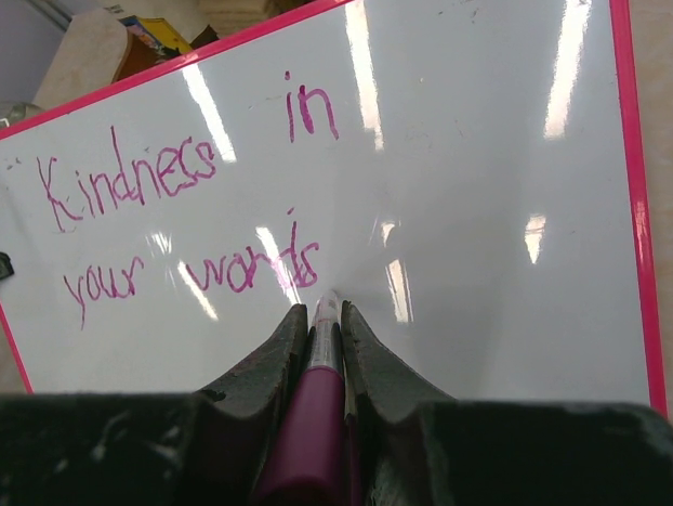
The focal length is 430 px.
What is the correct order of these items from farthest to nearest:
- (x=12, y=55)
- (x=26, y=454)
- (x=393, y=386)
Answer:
1. (x=12, y=55)
2. (x=393, y=386)
3. (x=26, y=454)

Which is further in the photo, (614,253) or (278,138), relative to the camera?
(278,138)

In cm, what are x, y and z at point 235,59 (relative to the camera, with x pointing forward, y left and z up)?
(21.0, 5.0, 9.6)

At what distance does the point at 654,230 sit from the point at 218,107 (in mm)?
279

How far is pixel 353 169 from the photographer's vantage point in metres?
0.201

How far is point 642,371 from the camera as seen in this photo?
0.172m

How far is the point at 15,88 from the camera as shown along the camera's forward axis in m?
0.740

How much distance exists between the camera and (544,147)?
6.66 inches

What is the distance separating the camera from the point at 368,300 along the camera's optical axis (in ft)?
0.692

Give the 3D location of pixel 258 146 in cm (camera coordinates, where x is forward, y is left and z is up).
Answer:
(21.6, 4.0, 5.4)

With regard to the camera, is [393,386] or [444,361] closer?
[393,386]

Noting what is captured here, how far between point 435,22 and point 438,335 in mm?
137

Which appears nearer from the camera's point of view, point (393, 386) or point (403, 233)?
point (393, 386)

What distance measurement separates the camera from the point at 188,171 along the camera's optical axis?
0.772 ft

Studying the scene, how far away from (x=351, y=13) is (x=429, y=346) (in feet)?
0.511

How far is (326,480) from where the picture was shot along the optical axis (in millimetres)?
62

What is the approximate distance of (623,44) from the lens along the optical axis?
0.501 ft

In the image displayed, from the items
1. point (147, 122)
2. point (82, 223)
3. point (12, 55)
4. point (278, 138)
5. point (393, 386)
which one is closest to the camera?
point (393, 386)

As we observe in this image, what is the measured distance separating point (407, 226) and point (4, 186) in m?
0.282

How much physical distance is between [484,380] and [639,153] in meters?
0.114

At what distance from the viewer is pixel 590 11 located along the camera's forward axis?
0.155 metres

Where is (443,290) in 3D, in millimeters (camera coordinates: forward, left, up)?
(196, -49, -18)

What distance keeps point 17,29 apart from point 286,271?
843 millimetres
